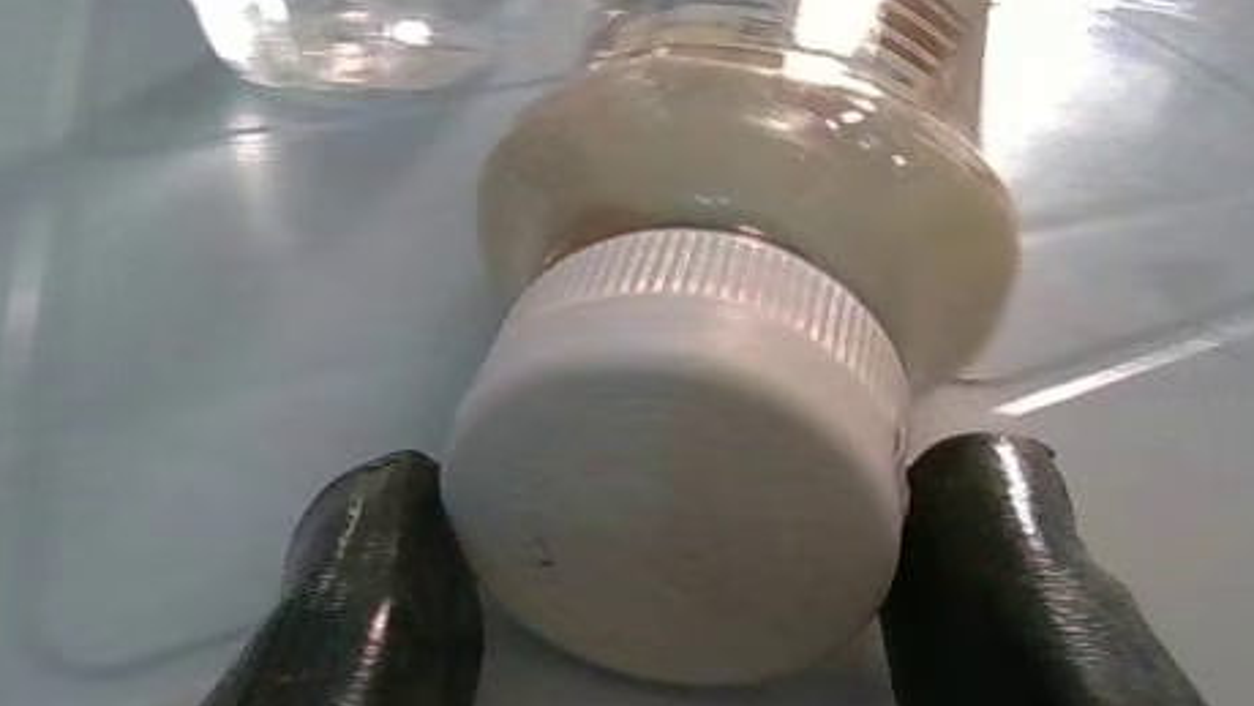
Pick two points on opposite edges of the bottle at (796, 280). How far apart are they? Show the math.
True span ≈ 5.6 cm
Opposite edges: (491, 155), (970, 351)
Span in pixels = sqrt((970 - 491)^2 + (351 - 155)^2) = 518 px
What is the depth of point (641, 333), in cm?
8.4
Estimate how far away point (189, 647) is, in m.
0.100
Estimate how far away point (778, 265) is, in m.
0.094
